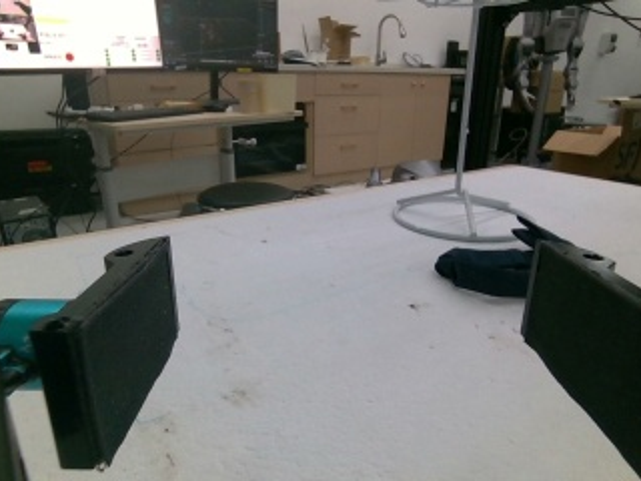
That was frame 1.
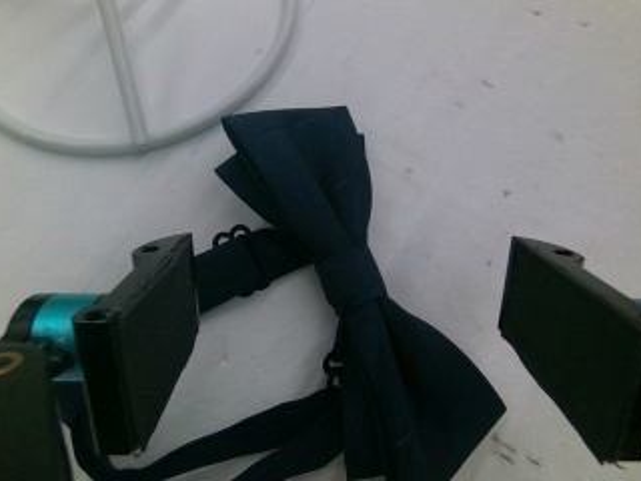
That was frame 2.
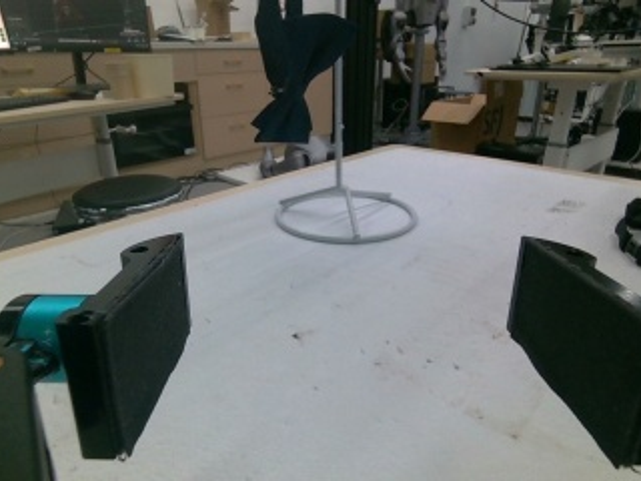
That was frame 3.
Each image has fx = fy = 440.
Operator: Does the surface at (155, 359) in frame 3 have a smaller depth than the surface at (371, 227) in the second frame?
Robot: Yes.
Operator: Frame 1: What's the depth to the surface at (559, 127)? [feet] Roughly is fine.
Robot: 11 feet.
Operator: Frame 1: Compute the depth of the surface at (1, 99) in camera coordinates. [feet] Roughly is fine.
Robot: 8 feet.
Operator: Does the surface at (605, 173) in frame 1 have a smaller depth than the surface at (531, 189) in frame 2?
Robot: No.
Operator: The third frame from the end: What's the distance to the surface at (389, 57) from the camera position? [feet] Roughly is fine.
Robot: 11 feet.
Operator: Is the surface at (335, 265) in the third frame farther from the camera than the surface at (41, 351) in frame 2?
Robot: Yes.
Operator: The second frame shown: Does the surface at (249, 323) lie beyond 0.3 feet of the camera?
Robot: Yes.
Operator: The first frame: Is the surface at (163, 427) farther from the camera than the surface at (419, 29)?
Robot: No.
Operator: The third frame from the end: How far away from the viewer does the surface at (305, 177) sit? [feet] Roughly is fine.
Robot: 10 feet.
